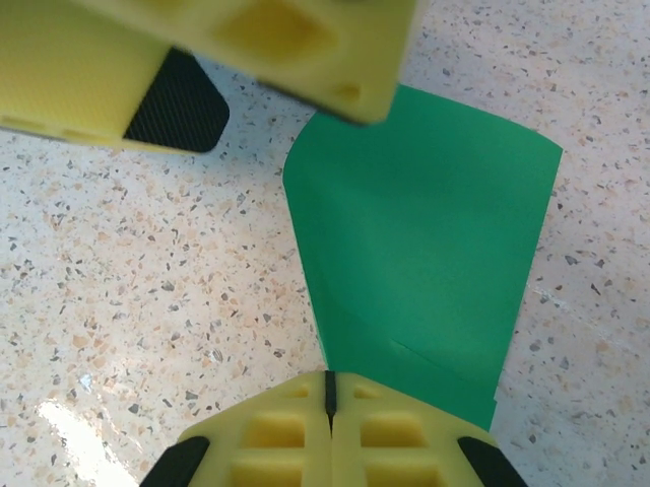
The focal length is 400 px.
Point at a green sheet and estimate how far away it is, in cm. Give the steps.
Location: (418, 208)
Edges: (292, 217), (526, 279)
Span in pixels = sqrt((526 - 292)**2 + (279 - 217)**2) = 242 px
True span ~ 8.5 cm
Distance = focal length * true span / span in pixels = 400 * 8.5 / 242 = 14.0 cm
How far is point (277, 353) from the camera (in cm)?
12.9
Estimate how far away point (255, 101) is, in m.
0.169
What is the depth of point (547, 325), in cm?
13.0
